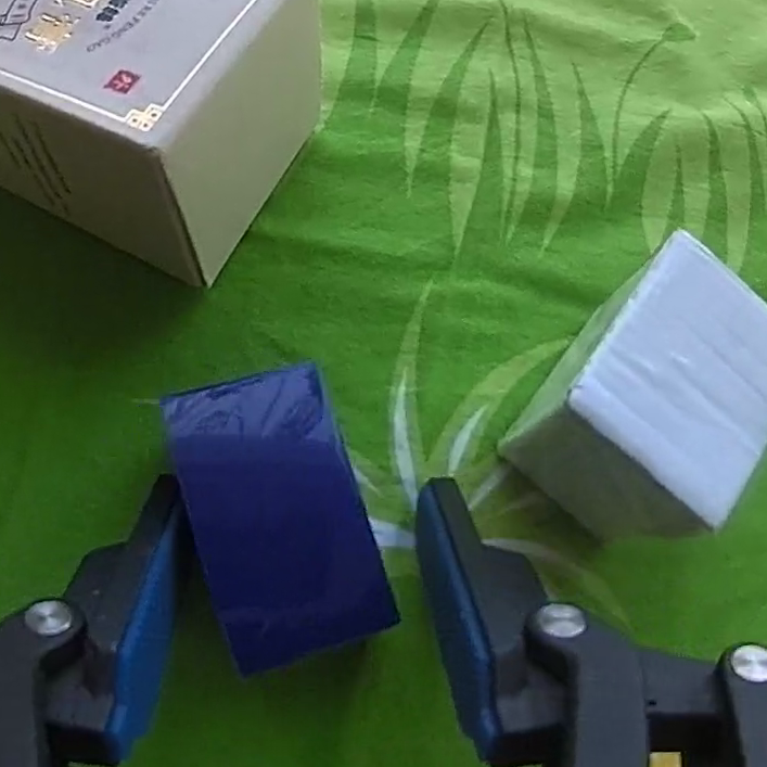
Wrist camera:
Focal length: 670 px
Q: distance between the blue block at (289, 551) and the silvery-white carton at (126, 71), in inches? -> 3.2 in.
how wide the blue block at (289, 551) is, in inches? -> 1.1 in.
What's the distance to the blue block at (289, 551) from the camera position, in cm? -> 10.1 cm.
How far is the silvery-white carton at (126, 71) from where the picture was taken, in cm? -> 10.0 cm.
